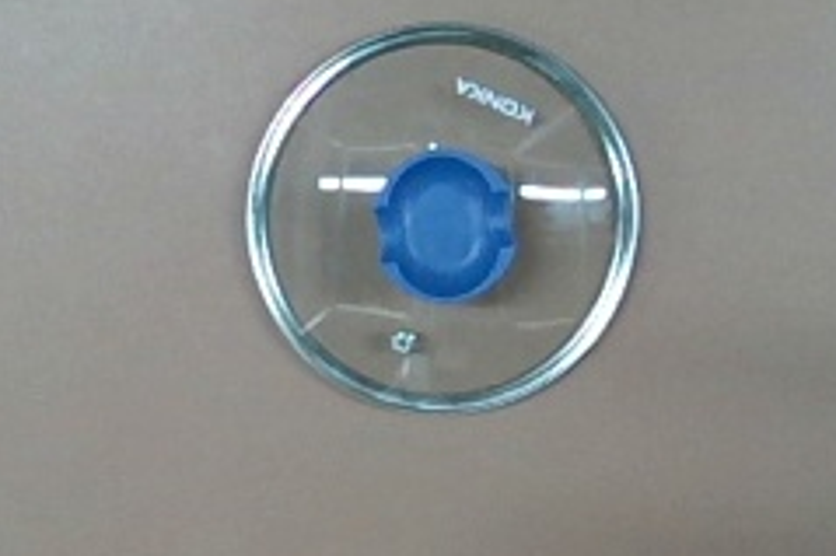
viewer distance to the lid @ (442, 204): 550 millimeters.
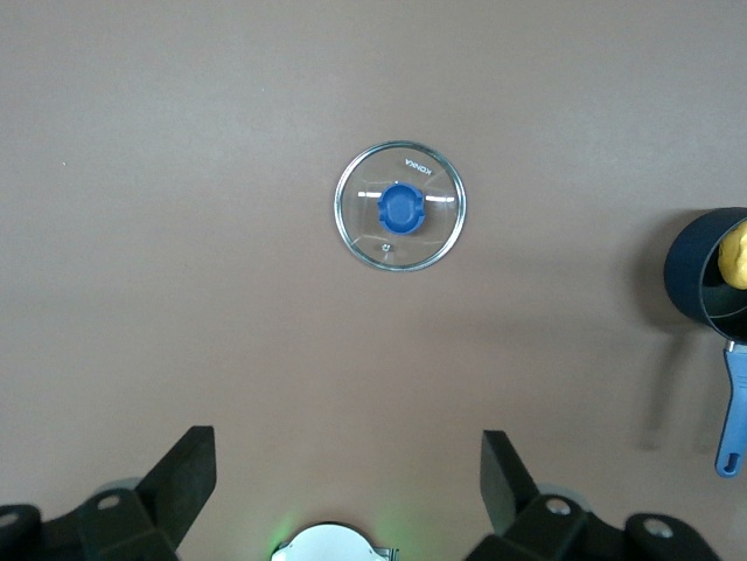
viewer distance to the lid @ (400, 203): 548 millimeters.
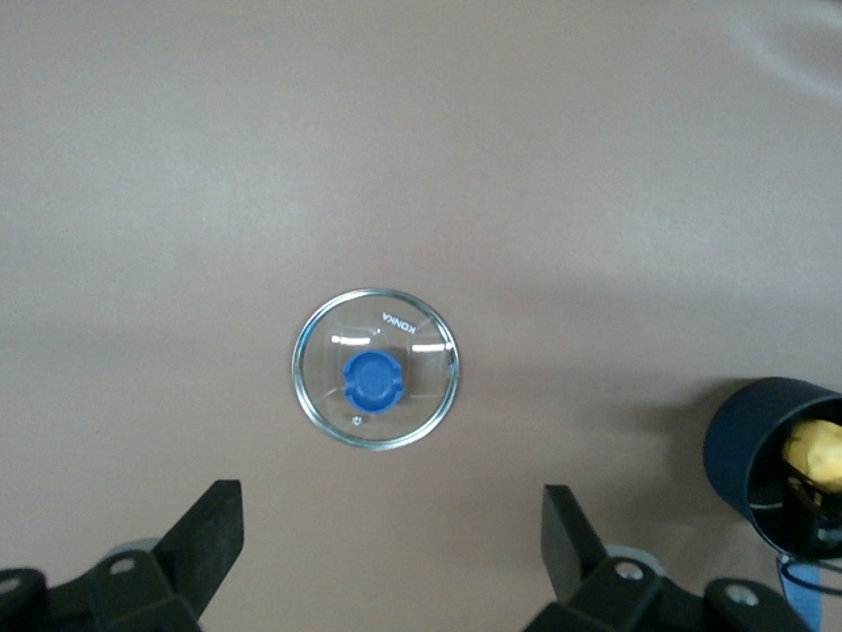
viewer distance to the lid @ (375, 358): 485 millimeters.
